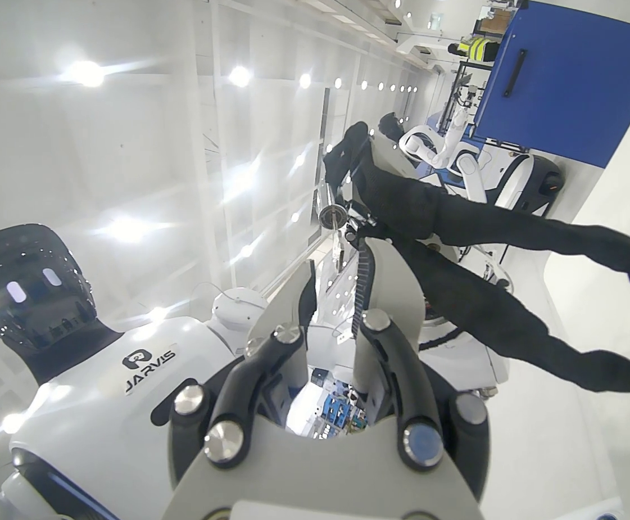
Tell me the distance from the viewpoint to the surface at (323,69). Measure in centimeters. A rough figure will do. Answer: 469cm
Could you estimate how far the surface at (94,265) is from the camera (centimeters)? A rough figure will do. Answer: 301cm
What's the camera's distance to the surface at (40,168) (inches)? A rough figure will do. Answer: 94in
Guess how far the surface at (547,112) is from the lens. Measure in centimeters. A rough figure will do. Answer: 70cm
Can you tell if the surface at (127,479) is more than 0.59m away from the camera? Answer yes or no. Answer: no
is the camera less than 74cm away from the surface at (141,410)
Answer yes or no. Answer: yes
